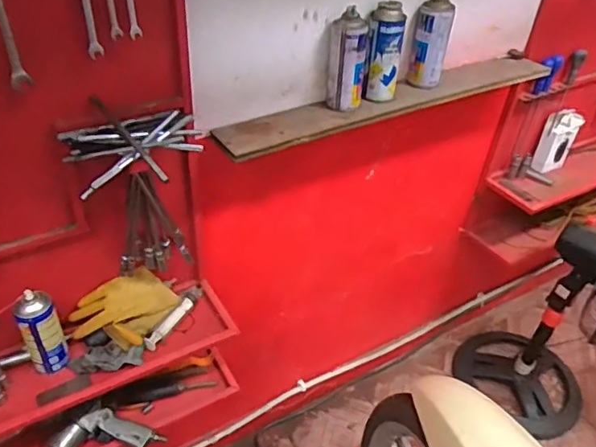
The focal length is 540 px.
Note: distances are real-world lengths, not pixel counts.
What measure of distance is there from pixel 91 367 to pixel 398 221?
2.737 ft

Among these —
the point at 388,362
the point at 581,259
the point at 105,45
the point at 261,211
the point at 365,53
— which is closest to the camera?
the point at 105,45

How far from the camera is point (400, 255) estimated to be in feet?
5.017

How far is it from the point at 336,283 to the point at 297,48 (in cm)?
68.4

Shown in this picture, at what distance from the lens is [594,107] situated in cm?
160.3

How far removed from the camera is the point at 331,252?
4.409 ft

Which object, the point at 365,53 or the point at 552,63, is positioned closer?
the point at 365,53

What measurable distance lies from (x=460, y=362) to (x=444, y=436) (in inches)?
37.27

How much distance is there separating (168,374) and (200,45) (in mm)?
689

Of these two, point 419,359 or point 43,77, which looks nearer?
point 43,77

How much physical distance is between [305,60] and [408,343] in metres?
1.184

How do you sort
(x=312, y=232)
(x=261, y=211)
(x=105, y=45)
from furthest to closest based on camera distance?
(x=312, y=232) → (x=261, y=211) → (x=105, y=45)

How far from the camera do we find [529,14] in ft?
4.038

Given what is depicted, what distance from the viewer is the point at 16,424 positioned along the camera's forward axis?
33.93 inches

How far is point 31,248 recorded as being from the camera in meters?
0.855

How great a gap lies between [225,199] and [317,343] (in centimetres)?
67.5

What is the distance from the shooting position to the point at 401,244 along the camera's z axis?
149.8 cm

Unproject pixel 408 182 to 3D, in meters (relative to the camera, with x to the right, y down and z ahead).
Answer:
(0.271, -0.100, 1.352)

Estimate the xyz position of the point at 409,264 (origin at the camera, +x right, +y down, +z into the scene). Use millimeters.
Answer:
(319, 119, 1579)

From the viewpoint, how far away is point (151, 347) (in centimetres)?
97.7

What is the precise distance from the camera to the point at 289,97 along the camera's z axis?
0.976 metres

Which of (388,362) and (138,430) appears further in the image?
(388,362)

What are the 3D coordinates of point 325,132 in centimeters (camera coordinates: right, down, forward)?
(4.9, -16.5, 98.3)
